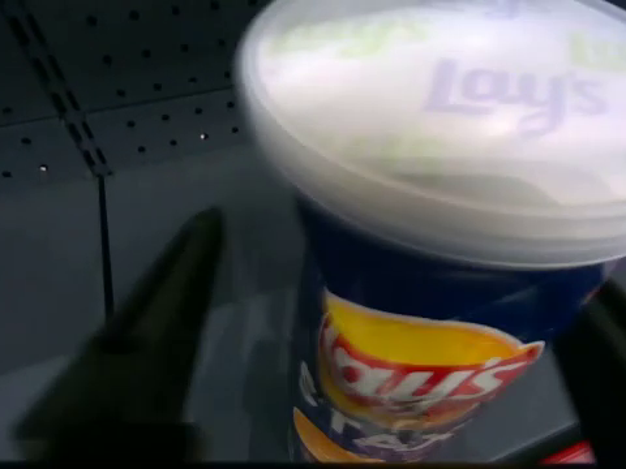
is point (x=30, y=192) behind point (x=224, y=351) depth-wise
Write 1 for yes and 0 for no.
1
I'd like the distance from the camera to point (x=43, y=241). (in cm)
31.0
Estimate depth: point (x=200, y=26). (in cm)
29.3
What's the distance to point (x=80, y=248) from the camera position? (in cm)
30.5
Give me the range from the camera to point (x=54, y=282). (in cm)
28.8
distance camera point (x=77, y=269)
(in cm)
29.5
